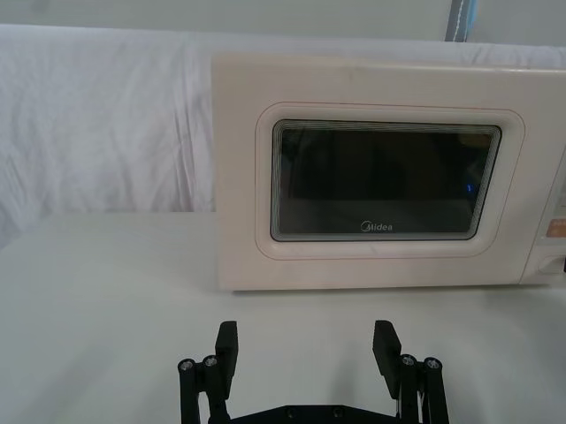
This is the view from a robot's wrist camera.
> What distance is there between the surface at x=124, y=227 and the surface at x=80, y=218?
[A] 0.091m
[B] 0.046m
A
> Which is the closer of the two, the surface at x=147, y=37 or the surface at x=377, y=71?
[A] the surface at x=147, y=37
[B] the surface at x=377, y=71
B
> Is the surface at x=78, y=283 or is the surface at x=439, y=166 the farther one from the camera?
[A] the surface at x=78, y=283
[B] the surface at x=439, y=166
A
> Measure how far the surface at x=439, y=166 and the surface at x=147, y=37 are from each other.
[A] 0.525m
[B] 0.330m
A
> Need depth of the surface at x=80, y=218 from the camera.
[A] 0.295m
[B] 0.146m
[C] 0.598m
C
